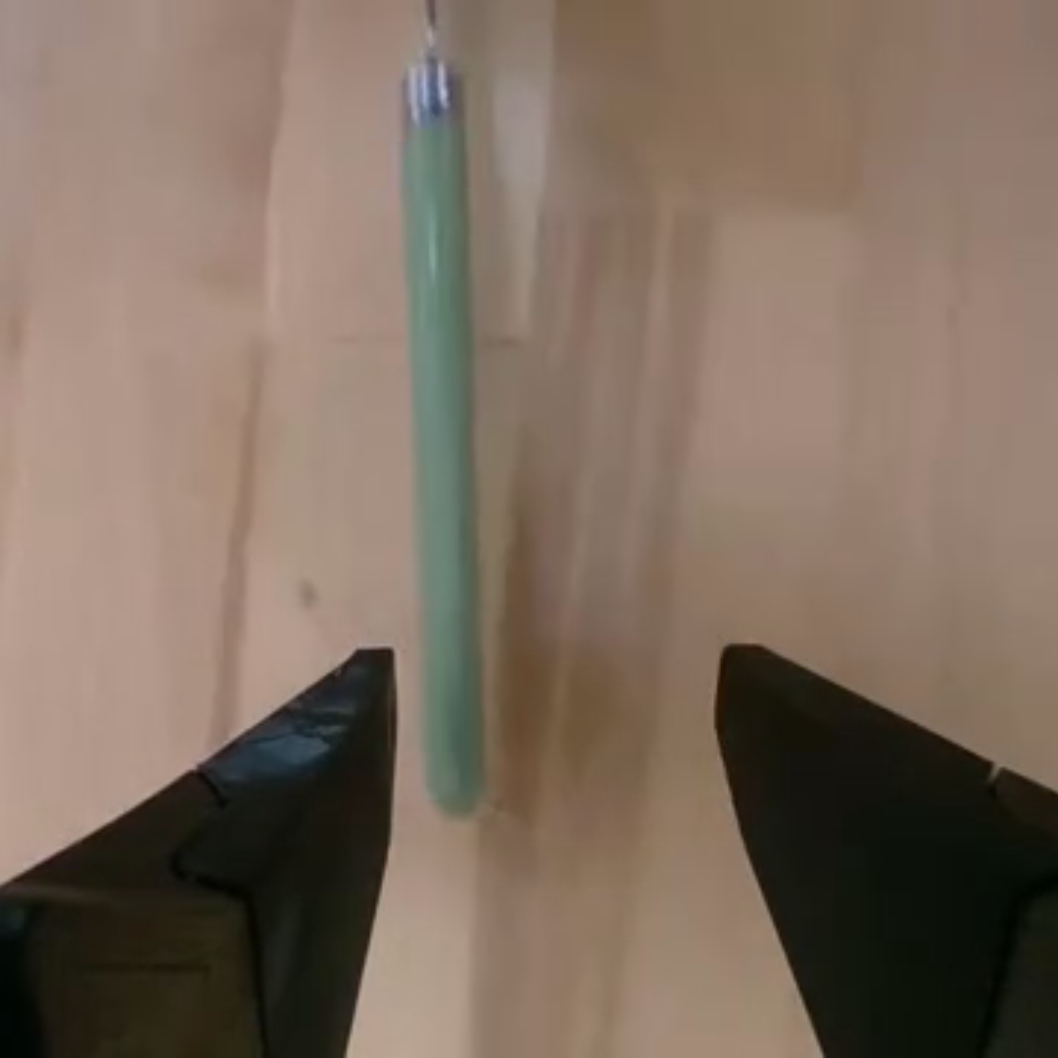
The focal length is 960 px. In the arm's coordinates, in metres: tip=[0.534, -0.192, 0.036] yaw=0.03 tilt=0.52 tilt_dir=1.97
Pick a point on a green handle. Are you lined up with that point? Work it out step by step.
Green handle: at (436, 121)
Spot straight below the gripper: (582, 695)
Offset right in the image ≈ -0.020 m
Offset up in the image ≈ 0.090 m
Image right, in the arm's axes = (cos(yaw), sin(yaw)) = (cos(0.03), sin(0.03)) = (1.000, 0.030)
Image up, in the arm's axes = (-sin(yaw), cos(yaw)) = (-0.030, 1.000)
Move = offset right × image right + offset up × image up = -0.020 × (1.000, 0.030) + 0.090 × (-0.030, 1.000) = (-0.023, 0.089) m
Target = tip + move = (0.534, -0.192) + (-0.023, 0.089) = (0.511, -0.103) m
Length of the move = √((-0.023)² + 0.089²) = 0.092 m
Lined up (within 0.02 m)? 0.092 ≥ 0.02, so no
